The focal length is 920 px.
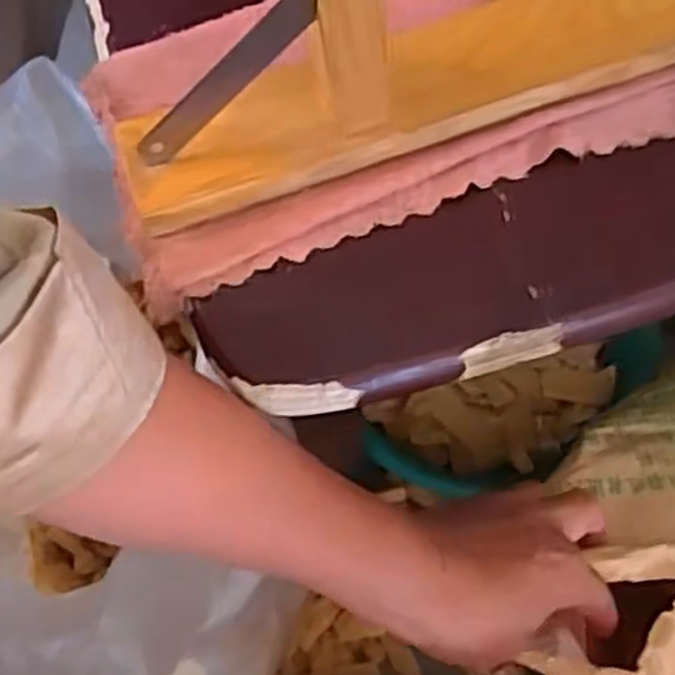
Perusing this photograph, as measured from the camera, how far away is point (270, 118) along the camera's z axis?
36.1 centimetres

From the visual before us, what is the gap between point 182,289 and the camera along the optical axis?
1.171ft

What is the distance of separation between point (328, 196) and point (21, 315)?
5.63 inches

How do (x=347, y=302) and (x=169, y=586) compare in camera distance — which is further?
(x=169, y=586)

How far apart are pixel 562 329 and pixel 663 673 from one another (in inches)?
7.04

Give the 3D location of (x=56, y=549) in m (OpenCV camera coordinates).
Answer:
(-0.212, 0.159, 0.684)

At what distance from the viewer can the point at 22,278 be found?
10.56 inches

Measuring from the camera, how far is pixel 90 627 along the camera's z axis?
451 mm

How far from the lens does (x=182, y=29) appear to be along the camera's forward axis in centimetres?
39.6

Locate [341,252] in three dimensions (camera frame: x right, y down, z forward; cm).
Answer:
(0.1, -3.4, 36.3)

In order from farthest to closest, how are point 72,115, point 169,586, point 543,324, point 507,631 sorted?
point 72,115, point 169,586, point 507,631, point 543,324

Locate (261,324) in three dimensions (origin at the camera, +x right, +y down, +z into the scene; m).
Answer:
(-0.030, -0.005, 0.354)

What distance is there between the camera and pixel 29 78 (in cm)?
51.7

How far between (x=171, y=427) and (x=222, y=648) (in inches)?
15.69

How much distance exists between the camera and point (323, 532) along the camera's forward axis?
1.138 feet

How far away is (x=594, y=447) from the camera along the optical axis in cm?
52.9

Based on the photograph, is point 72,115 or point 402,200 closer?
point 402,200

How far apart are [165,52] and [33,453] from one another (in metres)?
0.196

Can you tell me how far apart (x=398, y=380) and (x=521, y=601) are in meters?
0.109

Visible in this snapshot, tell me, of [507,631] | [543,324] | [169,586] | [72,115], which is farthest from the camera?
[72,115]

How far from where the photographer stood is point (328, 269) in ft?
1.185

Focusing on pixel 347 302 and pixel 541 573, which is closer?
pixel 347 302

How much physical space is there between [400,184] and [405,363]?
73mm
